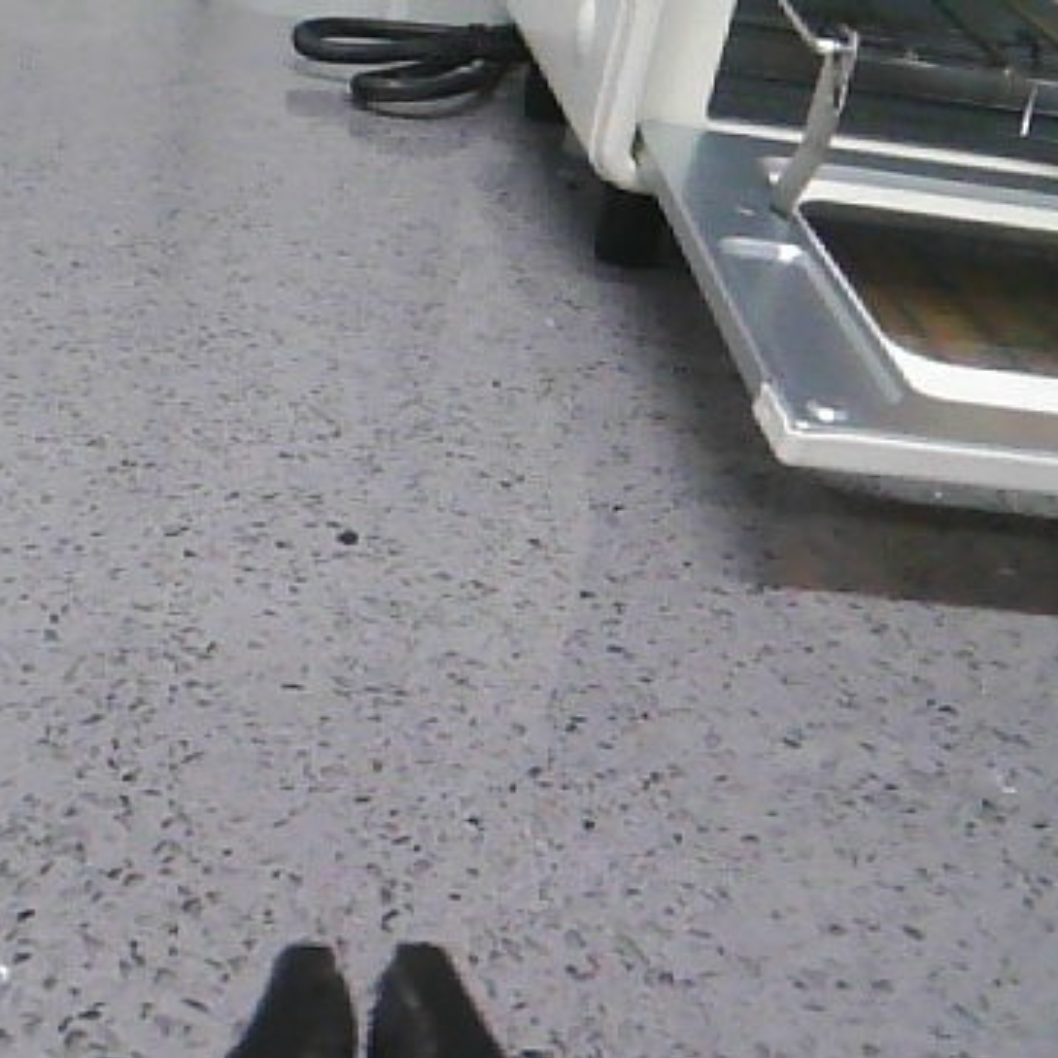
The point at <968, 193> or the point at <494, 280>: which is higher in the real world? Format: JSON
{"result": "point at <968, 193>"}
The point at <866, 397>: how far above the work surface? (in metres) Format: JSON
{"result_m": 0.035}
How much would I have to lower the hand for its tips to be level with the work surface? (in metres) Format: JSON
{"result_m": 0.041}
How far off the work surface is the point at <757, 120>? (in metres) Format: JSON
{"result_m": 0.044}
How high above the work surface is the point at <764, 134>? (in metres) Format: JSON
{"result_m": 0.042}
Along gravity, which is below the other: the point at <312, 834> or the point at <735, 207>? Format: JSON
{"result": "point at <312, 834>"}
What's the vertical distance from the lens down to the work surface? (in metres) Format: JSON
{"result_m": 0.135}
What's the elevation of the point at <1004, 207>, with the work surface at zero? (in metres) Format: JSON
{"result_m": 0.038}
